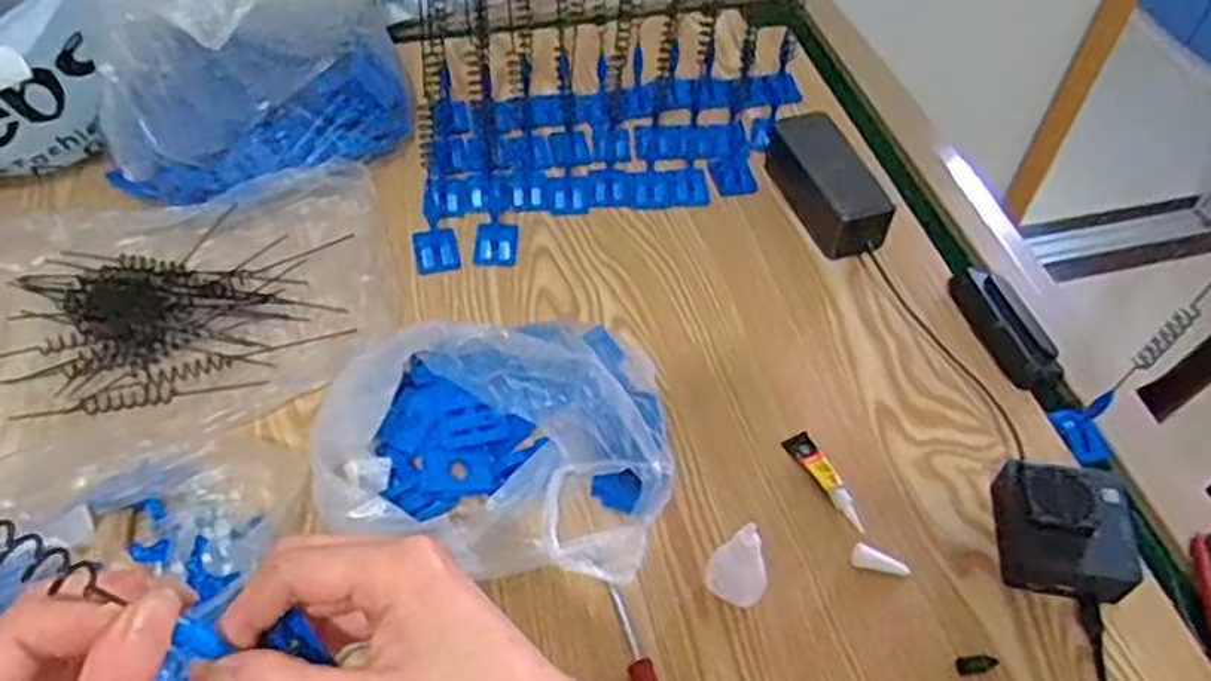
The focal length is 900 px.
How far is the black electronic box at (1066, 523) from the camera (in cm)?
56.3
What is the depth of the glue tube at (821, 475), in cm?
60.0
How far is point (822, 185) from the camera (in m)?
0.723
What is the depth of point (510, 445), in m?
0.534
